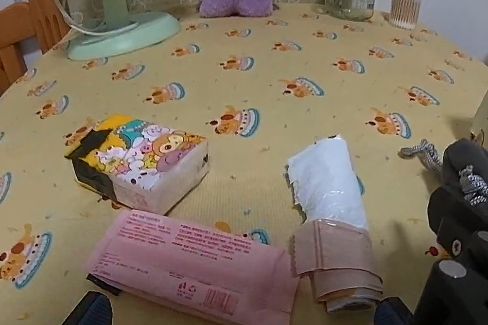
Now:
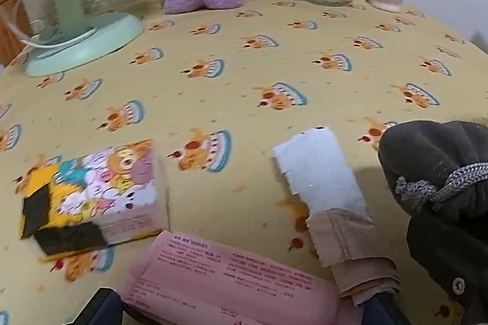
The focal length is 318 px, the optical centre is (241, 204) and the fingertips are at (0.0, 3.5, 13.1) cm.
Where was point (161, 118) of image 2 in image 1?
[200, 96]
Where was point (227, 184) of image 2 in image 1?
[254, 147]
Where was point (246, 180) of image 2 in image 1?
[269, 145]
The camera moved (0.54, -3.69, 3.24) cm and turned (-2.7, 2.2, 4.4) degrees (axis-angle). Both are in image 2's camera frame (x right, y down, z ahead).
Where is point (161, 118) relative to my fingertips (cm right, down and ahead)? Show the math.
Match in image 1: (200, 96)
Lens distortion: small
With the camera's turn undone = (200, 96) rotated by (2.7, -2.2, -4.4) degrees = (178, 82)
Shift in y = 82 - 118 = -36 px
Pixels from centre = 82 - 204 = -122 px
Depth = (focal length * move down - pixels from centre * move ahead) / shift = (318 * (-3.69) - (-122) * 3.24) / (-36) = (-1173.42 - (-395.28)) / (-36) = -778.14 / (-36) = 21.6 cm
Right of the camera ≈ -5.7 cm
Down from the camera ≈ -6.1 cm
From the fingertips = (right, down, depth) - fingertips = (-5.7, -6.1, 21.6) - (0.0, 3.5, 13.1) = (-5.7, -9.6, 8.5) cm
Between the fingers? no
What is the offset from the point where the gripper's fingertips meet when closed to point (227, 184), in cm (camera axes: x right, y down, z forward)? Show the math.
Match in image 1: (254, 147)
Lens distortion: small
With the camera's turn undone = (254, 147) rotated by (2.7, -2.2, -4.4) degrees = (237, 131)
Shift in y = 131 - 184 = -53 px
Pixels from centre = 131 - 204 = -73 px
Depth = (focal length * move down - pixels from centre * move ahead) / shift = (318 * (-3.69) - (-73) * 3.24) / (-53) = (-1173.42 - (-236.52)) / (-53) = -936.9 / (-53) = 17.7 cm
Right of the camera = (x - centre x) * depth / focal length = (227 - 241) * 17.7 / 318 = -0.8 cm
Down from the camera = (y - centre y) * depth / focal length = (184 - 204) * 17.7 / 318 = -1.1 cm
From the fingertips = (right, down, depth) - fingertips = (-0.8, -1.1, 17.7) - (0.0, 3.5, 13.1) = (-0.8, -4.6, 4.6) cm
Between the fingers? no
